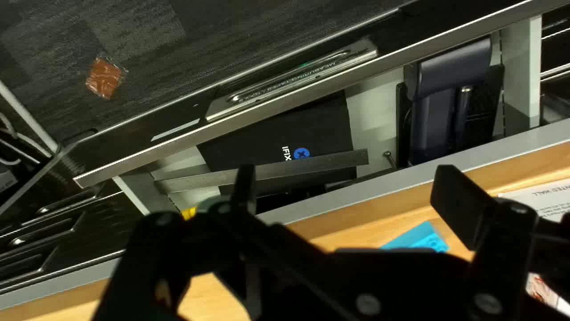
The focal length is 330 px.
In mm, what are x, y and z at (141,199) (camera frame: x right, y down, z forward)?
(-223, 58, 501)

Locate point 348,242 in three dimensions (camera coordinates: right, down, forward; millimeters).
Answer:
(69, 91, 366)

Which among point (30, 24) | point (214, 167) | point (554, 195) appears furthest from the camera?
point (30, 24)

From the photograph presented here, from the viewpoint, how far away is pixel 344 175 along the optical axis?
1.514 ft

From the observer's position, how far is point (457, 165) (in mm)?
369

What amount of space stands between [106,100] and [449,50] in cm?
146.5

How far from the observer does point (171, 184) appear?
501 millimetres

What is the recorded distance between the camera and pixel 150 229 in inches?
3.99

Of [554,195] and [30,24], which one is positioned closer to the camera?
[554,195]

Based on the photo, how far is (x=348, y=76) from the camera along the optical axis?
365 mm

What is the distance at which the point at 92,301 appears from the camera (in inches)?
16.72

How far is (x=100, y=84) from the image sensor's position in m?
1.402

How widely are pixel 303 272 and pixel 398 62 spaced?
0.327m

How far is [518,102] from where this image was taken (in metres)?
0.398

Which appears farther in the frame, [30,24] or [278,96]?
[30,24]

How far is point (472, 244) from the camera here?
0.416ft

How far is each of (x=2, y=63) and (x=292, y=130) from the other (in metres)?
1.550

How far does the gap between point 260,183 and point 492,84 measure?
32.7 cm

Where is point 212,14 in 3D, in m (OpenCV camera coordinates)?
(-0.285, -0.561, 1.244)

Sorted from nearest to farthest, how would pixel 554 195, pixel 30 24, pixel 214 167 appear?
pixel 554 195, pixel 214 167, pixel 30 24

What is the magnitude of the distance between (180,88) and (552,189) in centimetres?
134.7

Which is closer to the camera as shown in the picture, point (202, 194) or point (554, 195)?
point (554, 195)

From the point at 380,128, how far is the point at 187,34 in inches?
42.54
